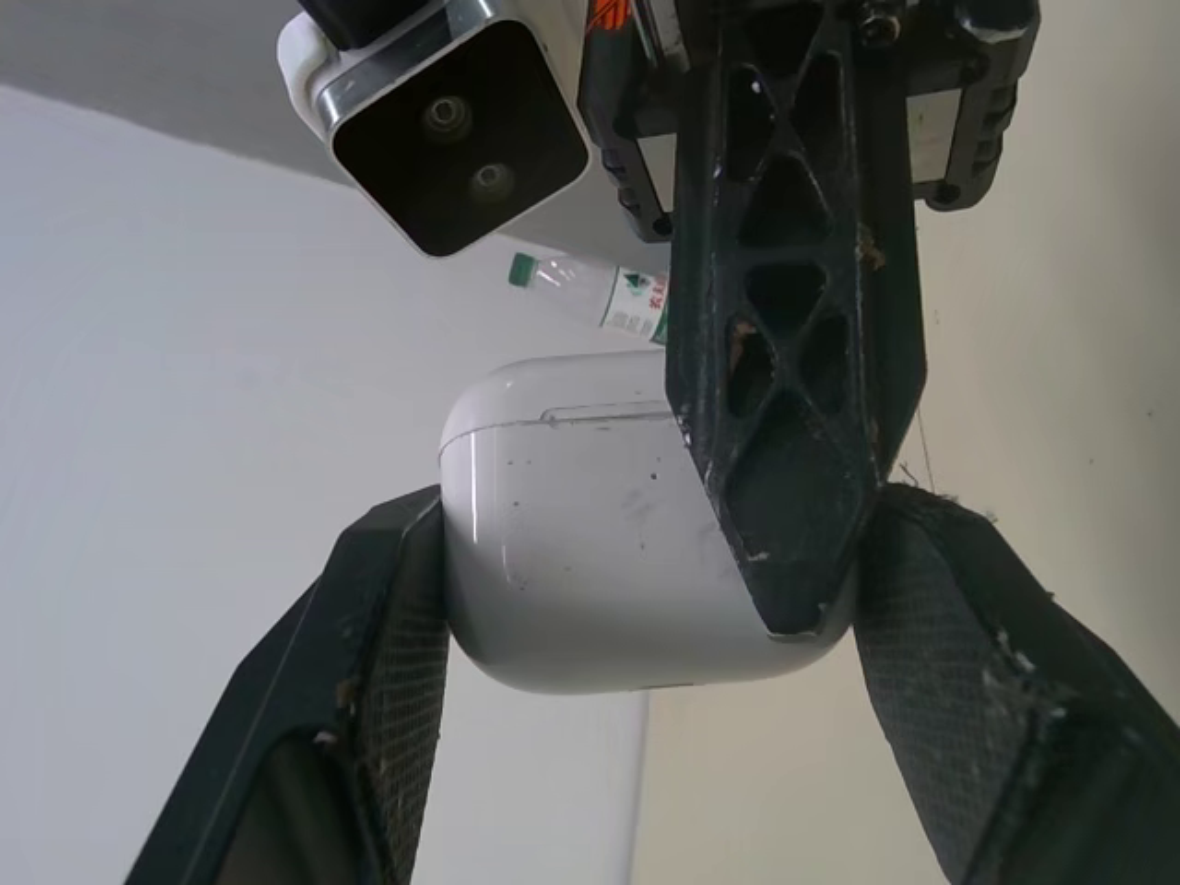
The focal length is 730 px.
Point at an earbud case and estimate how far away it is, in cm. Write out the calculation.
Location: (554, 533)
Edge pixels: (631, 353), (657, 687)
Span in pixels = √((657 - 631)² + (687 - 353)²) = 335 px
Real span ≈ 4.2 cm
Depth = focal length · real span / span in pixels = 730 · 4.2 / 335 = 9.2 cm
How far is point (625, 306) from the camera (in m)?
0.689
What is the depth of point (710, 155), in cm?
8.6
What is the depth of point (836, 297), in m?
0.077
